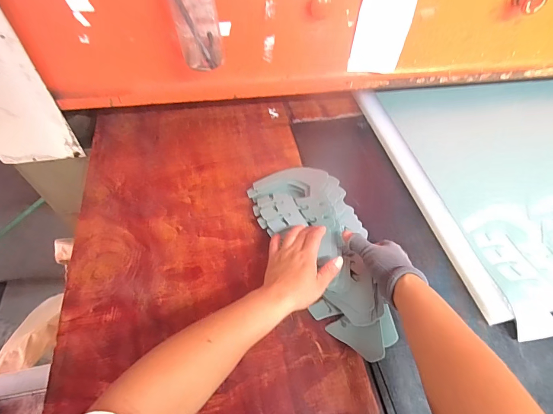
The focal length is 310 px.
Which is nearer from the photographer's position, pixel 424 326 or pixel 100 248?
pixel 424 326

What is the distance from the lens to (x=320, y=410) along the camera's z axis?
1.317 ft

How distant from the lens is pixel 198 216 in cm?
53.8

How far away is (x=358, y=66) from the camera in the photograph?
607 mm

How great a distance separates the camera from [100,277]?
0.464 meters

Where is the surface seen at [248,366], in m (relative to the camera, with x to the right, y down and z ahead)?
(-0.039, 0.213, 0.418)

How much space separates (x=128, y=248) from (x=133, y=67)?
12.42 inches

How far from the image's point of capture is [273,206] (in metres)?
0.530

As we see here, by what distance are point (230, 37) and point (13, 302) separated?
4.946 ft

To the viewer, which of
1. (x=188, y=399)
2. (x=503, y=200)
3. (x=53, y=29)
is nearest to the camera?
(x=188, y=399)

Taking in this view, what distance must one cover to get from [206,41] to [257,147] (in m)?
0.225

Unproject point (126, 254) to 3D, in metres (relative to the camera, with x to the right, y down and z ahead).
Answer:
(-0.243, 0.076, 0.486)

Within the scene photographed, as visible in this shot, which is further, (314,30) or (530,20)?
(530,20)

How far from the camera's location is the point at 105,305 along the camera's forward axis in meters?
0.441

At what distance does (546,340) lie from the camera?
0.466 m

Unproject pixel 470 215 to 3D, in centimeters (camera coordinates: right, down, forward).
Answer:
(31.8, 1.3, 54.5)

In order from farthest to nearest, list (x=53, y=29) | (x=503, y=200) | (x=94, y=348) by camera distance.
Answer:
(x=503, y=200)
(x=53, y=29)
(x=94, y=348)

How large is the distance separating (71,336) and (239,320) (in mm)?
247

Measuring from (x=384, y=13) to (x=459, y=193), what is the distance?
337 mm

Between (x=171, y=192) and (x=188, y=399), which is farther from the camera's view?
(x=171, y=192)

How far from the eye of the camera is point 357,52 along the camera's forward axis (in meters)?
0.587

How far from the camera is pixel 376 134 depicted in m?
0.645

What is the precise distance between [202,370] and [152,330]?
5.61 inches
